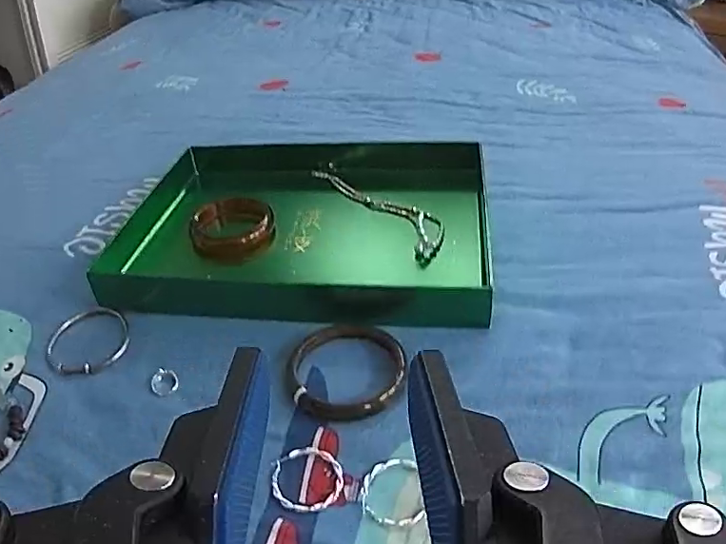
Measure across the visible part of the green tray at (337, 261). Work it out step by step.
True span: about 31.2 cm
Edge pixels: (125, 225), (488, 235)
Span in the image = sqrt((488 - 125)^2 + (235 - 225)^2) = 363 px
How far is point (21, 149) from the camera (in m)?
0.78
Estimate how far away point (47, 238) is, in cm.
54.1
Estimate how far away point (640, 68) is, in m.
0.83
